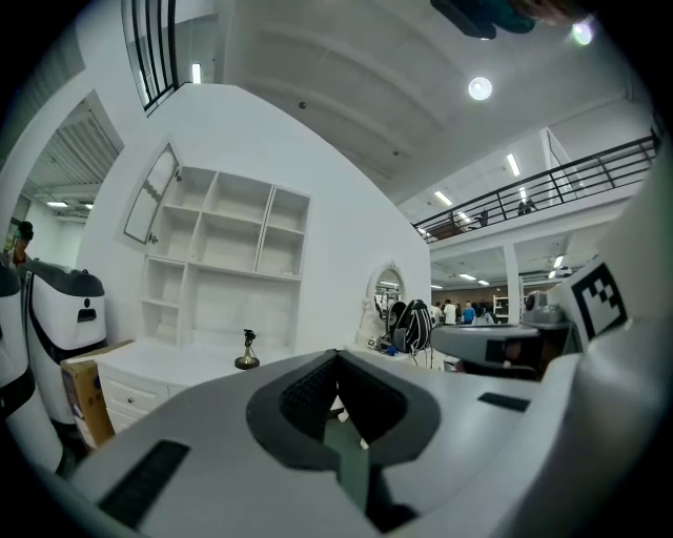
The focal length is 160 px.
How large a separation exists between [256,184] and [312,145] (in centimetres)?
110.9

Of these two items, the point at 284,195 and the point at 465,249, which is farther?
the point at 465,249

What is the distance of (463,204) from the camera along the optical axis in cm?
388.2

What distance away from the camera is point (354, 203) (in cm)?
179.2

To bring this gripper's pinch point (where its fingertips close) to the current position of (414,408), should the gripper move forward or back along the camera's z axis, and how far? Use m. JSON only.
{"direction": "back", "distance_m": 0.061}

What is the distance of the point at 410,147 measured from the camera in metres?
4.481

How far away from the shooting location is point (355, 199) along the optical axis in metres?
1.814

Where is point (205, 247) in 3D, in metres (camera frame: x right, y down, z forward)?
(-1.000, -0.169, 1.006)

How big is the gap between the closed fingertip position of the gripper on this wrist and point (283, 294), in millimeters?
1241

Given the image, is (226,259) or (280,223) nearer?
(226,259)

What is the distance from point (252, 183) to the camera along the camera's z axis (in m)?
1.044

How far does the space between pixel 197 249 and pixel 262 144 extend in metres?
1.299

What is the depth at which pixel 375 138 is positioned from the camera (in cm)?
434.2

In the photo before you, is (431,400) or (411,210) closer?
(431,400)

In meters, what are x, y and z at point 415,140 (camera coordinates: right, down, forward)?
(2.676, -4.385, 4.160)

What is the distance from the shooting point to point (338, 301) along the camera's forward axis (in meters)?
1.495

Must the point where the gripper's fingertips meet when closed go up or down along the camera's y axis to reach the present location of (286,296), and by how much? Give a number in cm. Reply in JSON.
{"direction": "down", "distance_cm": 17.3}

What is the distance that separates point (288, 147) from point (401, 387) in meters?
2.090

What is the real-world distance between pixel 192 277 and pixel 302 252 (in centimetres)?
78.4

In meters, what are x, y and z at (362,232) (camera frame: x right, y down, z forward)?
(0.290, -0.419, 1.763)

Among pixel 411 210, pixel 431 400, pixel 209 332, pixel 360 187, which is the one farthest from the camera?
pixel 411 210

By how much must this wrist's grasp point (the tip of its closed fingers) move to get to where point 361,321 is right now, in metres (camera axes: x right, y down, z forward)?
(0.246, 0.482, 1.481)

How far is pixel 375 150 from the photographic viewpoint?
482.2 cm

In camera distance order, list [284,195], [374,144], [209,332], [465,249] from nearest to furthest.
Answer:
1. [209,332]
2. [284,195]
3. [465,249]
4. [374,144]

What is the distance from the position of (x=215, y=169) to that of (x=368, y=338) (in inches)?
73.50

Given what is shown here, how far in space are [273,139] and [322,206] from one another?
993 mm

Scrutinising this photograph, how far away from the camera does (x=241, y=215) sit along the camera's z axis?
1.170m
